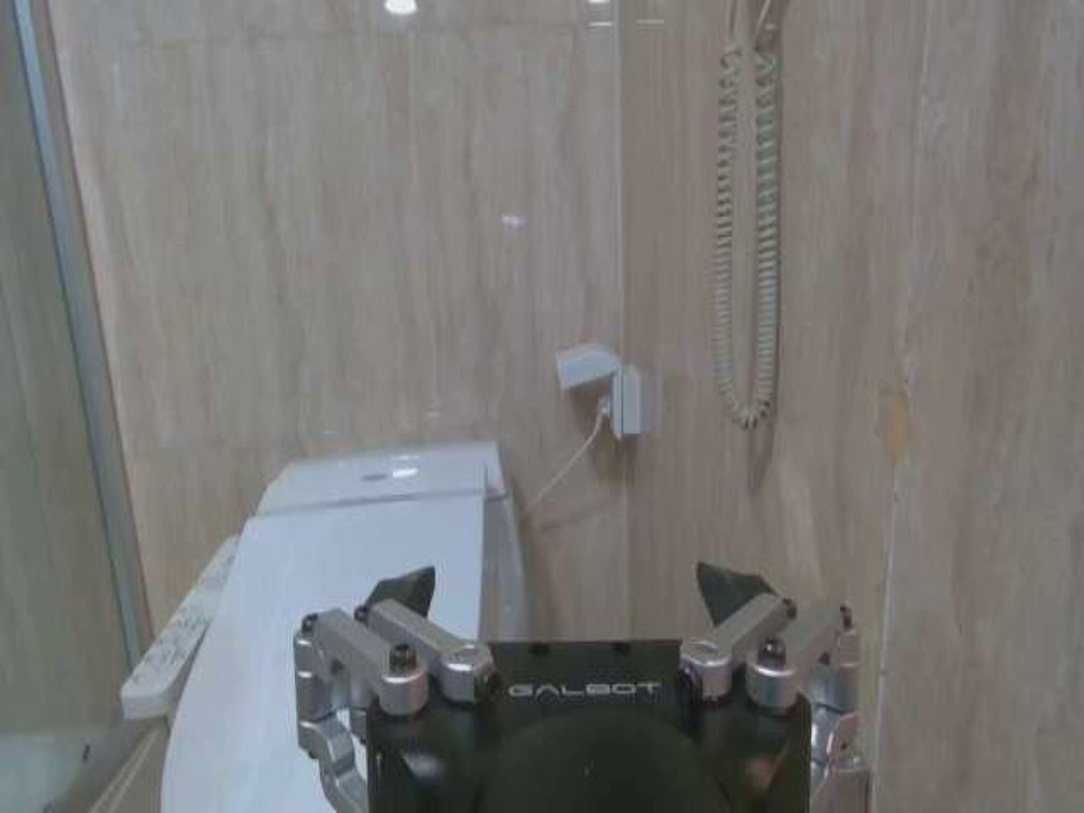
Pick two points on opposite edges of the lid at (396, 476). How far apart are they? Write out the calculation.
Physical size ≈ 38.8 cm
Edge pixels: (268, 486), (501, 468)
Size in pixels = √((501 - 268)² + (486 - 468)²) = 234 px
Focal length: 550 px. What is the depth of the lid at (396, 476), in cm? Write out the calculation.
Distance = focal length · physical size / size in pixels = 550 · 38.8 / 234 = 91.2 cm
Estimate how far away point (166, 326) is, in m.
1.04
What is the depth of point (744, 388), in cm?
46.9
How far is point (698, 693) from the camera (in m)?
0.13
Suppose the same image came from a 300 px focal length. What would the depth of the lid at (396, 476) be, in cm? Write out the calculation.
Distance = focal length · physical size / size in pixels = 300 · 38.8 / 234 = 49.7 cm
